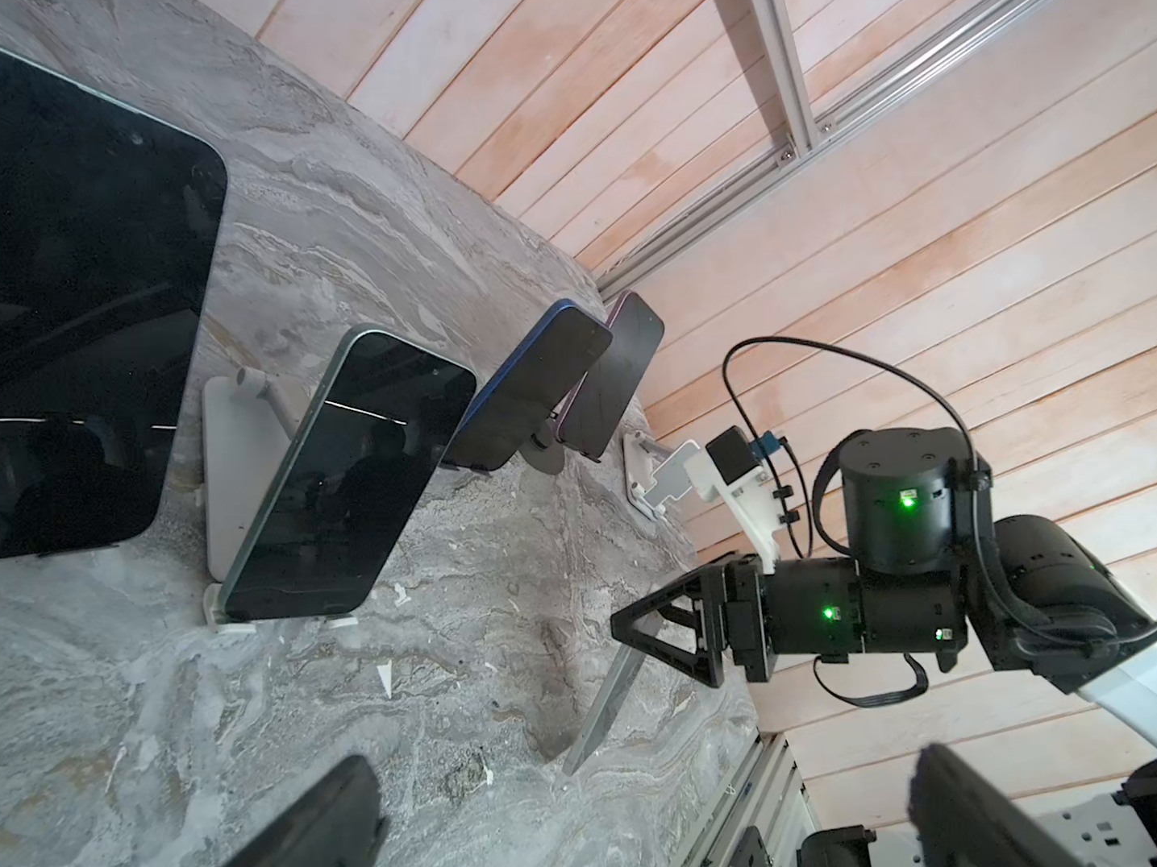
The overall length of the phone seen at (393, 396) works out to 144 mm.
From the camera's viewpoint, the closer of the white stand seen at (253, 405) and the phone seen at (393, 396) is the phone.
The span of the phone seen at (393, 396) from edge to edge is 69 mm.
The segment joining the phone seen at (393, 396) and the white stand seen at (253, 405) has a length of 115 mm.
